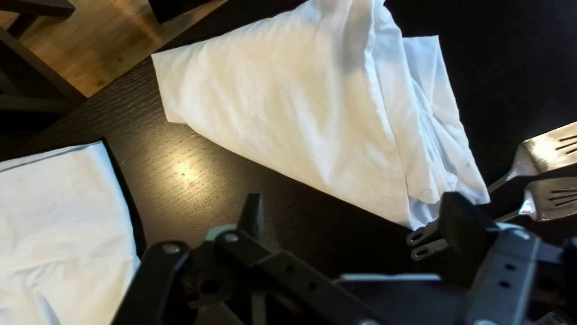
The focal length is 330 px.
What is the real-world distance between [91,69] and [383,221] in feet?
3.51

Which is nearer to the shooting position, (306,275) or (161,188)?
(306,275)

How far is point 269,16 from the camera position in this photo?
0.37 meters

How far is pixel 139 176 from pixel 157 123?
75 millimetres

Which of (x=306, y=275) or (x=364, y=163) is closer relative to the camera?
(x=306, y=275)

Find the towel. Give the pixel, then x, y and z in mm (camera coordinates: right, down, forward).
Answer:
[288,109], at (-2, -63, 373)

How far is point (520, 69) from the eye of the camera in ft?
1.29

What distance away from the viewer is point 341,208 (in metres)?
0.44

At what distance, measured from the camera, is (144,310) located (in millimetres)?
83

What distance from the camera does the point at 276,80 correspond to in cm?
35.4

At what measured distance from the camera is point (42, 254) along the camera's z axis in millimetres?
409

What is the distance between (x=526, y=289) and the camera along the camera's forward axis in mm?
84

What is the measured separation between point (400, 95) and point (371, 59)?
59 millimetres

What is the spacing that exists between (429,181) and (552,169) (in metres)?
0.18

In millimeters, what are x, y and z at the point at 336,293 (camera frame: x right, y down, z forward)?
(11, 31, 80)

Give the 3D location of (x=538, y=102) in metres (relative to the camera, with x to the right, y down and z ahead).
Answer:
(0.303, -0.076, 0.404)

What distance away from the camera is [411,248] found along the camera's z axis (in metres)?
0.46
